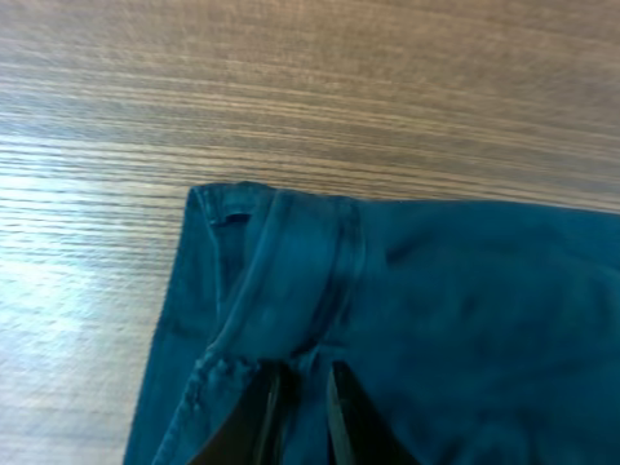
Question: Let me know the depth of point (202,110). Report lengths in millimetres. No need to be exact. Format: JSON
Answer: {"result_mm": 147}

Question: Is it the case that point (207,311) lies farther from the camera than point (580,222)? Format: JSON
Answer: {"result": false}

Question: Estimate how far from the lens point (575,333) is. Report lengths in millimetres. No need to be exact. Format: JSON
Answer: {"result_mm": 156}

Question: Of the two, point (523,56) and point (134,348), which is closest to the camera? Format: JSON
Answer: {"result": "point (134,348)"}

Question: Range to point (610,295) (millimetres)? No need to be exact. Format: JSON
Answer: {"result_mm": 159}

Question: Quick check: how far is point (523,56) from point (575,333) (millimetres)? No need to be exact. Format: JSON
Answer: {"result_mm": 111}

